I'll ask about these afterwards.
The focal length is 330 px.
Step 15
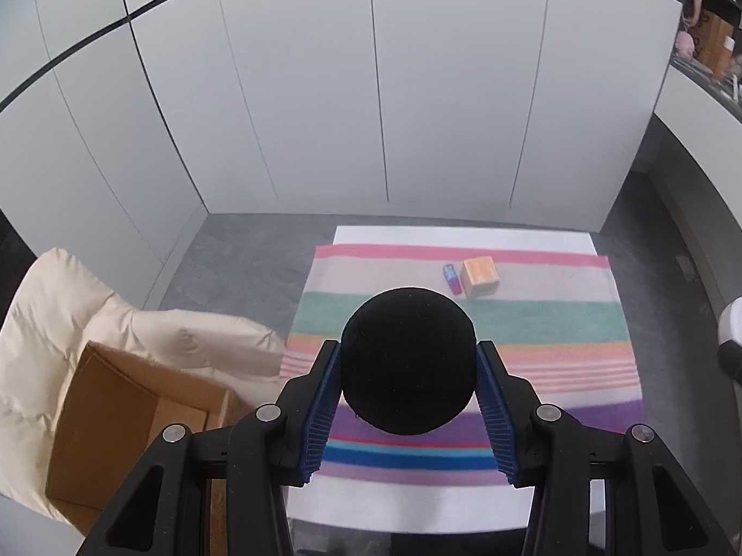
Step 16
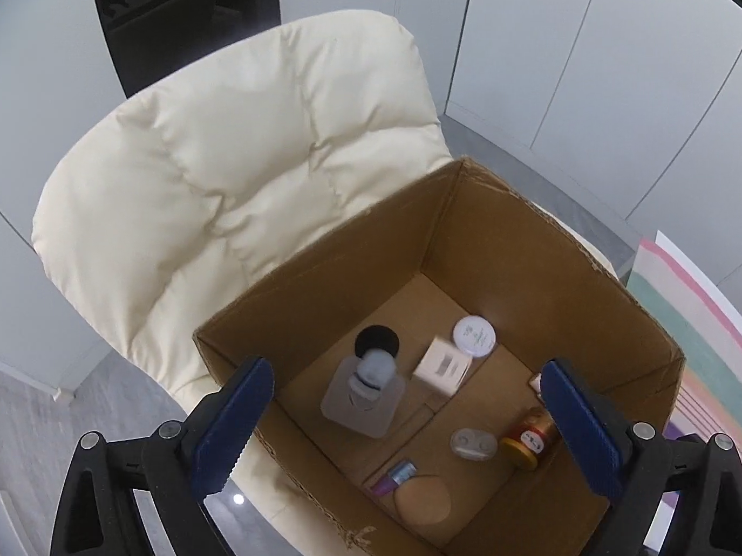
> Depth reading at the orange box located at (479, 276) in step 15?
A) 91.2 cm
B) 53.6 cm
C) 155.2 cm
B) 53.6 cm
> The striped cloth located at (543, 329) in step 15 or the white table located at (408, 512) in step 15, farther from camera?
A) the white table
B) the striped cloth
B) the striped cloth
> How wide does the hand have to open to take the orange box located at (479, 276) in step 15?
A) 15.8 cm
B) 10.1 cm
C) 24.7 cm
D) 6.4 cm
D) 6.4 cm
